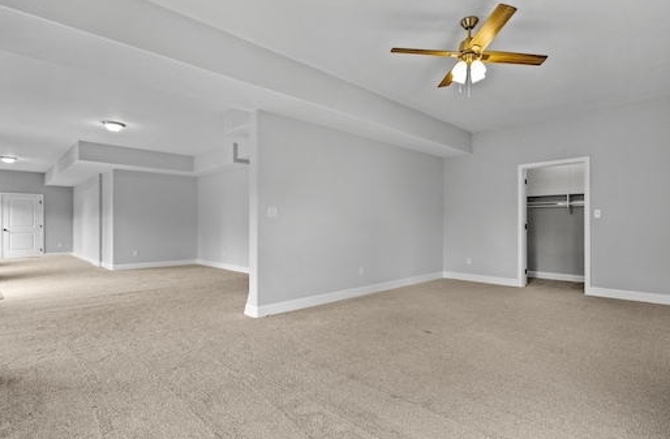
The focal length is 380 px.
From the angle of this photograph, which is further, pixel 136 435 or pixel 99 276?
pixel 99 276

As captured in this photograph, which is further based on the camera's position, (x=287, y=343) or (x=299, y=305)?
(x=299, y=305)

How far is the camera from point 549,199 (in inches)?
270

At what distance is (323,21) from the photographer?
3.17 m

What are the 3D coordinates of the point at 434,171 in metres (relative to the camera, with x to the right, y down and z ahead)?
(1.88, -0.90, 6.92)

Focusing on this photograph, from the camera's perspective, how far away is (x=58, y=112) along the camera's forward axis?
18.6 feet

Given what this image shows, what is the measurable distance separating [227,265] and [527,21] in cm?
765

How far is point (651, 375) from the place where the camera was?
247cm

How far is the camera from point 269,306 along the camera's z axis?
4409 mm

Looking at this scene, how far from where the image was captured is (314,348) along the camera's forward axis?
3.22m

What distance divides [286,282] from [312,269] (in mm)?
440

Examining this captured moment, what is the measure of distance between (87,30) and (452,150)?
5202 millimetres

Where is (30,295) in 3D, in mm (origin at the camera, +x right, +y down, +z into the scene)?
(-4366, 1098, 5702)

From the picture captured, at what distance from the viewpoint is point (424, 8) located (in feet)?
9.64

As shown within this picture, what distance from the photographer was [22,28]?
2667 mm

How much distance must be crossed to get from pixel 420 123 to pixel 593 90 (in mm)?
2204

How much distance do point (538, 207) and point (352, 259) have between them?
402cm

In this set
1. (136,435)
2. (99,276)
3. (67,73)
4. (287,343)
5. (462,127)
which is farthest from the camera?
(99,276)

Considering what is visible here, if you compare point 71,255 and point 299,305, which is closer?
point 299,305

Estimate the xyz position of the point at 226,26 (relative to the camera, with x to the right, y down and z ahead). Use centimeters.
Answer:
(-91, -164, 330)

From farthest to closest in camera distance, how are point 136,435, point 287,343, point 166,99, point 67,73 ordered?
point 166,99, point 67,73, point 287,343, point 136,435

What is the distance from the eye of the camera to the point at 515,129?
20.0ft

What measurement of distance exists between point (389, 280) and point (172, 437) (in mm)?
4437
